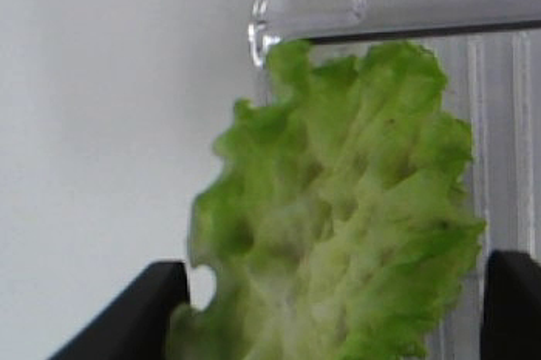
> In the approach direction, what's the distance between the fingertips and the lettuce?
1.3 inches
